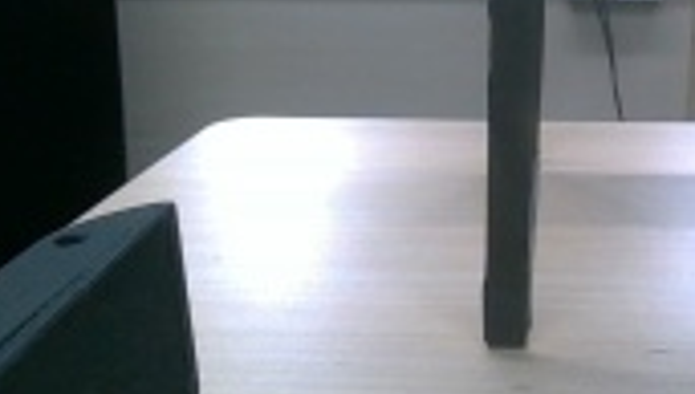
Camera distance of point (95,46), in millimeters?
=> 1322 mm
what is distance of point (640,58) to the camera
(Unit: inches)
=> 56.1 in
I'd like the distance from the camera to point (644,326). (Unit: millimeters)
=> 289 mm
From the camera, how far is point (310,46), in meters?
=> 1.545 m
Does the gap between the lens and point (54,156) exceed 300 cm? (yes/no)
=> No
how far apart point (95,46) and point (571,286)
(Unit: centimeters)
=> 111.3 cm
